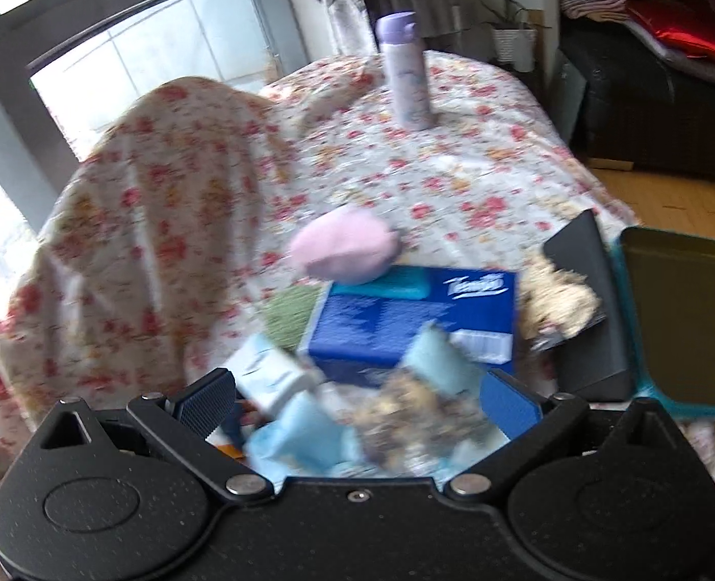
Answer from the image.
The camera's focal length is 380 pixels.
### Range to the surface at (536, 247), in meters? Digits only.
0.350

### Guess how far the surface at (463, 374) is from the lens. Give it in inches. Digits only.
8.5

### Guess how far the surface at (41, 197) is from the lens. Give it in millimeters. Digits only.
359

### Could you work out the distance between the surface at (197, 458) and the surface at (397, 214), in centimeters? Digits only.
38.4

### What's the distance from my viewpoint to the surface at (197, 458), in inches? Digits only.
2.6

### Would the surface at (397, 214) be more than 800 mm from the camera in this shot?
no

